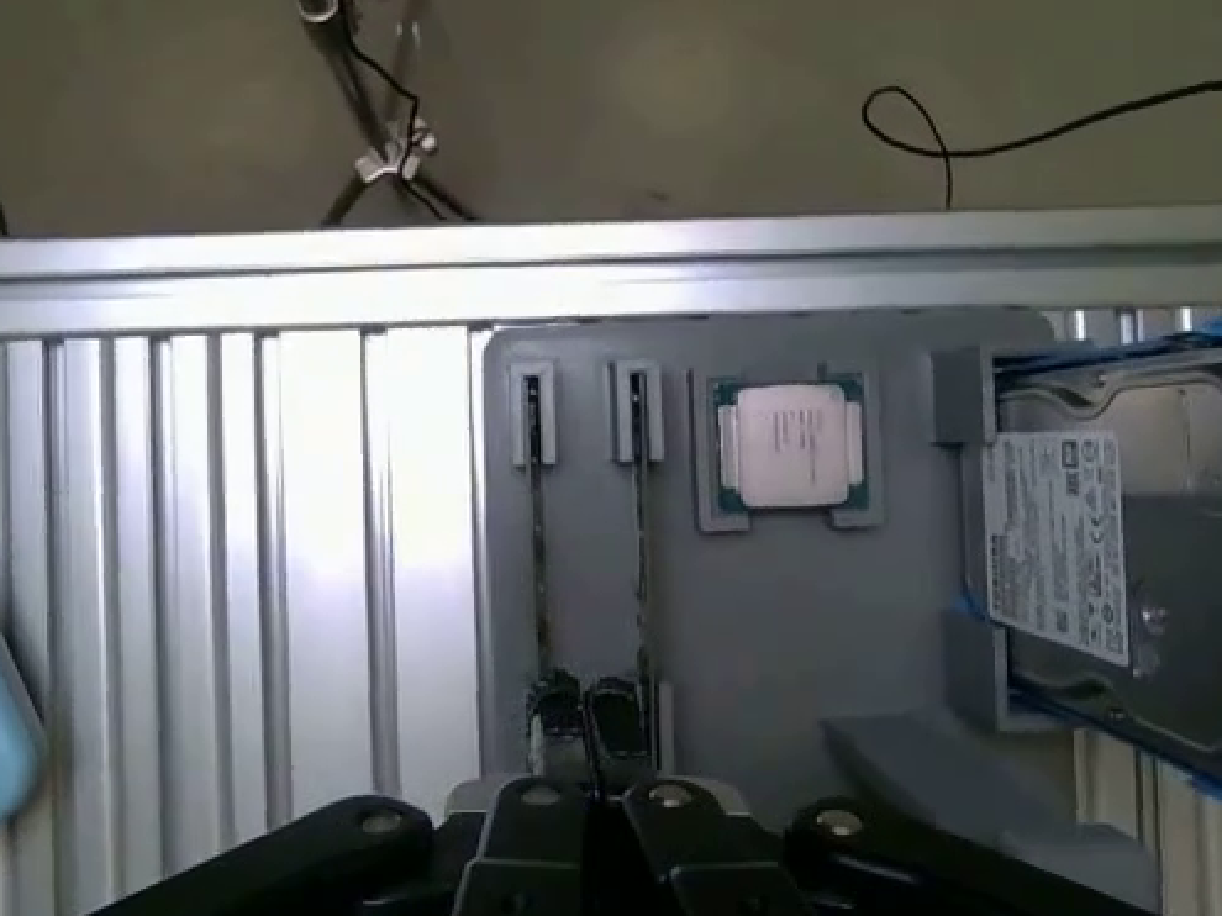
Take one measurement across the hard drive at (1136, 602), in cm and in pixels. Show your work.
Actual size ≈ 10.0 cm
Edge pixels: (1136, 354), (1136, 741)
Size in the image = 741 - 354 = 387 px
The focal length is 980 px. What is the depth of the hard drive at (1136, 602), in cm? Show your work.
Depth = focal length · actual size / size in the image = 980 · 10.0 / 387 = 25.3 cm
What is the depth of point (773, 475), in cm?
33.2
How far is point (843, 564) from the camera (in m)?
0.344
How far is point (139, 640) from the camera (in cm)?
35.3
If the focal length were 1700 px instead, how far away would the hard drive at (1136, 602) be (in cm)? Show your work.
Depth = focal length · actual size / size in the image = 1700 · 10.0 / 387 = 43.9 cm
